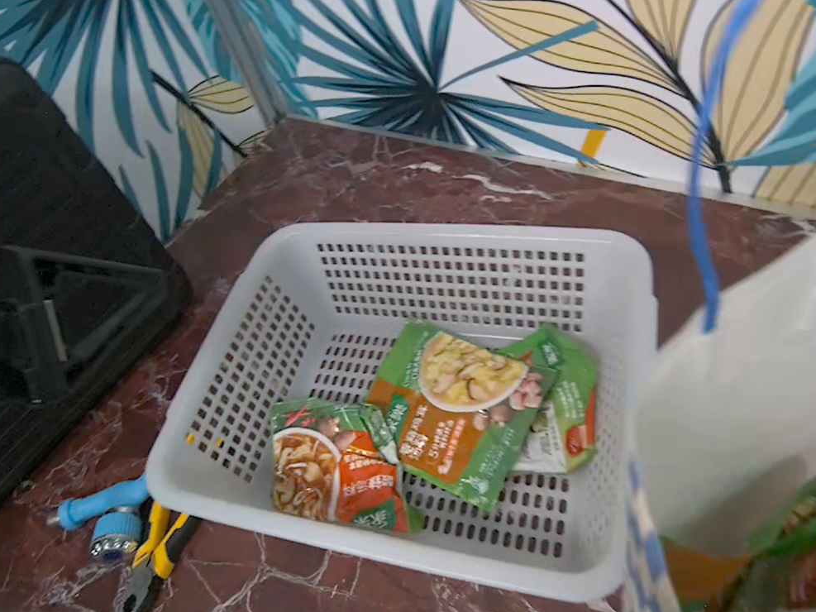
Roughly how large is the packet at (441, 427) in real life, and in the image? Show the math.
True size ≈ 12.1 cm
Edges: (418, 476), (480, 346)
Apparent size = sqrt((480 - 418)^2 + (476 - 346)^2) = 144 px
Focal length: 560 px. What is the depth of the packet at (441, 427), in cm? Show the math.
Distance = focal length * true size / apparent size = 560 * 12.1 / 144 = 47.1 cm
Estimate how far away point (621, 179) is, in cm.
64.6
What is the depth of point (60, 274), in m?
0.258
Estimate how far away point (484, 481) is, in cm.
43.4
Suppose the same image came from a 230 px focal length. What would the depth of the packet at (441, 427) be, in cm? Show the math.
Distance = focal length * true size / apparent size = 230 * 12.1 / 144 = 19.3 cm
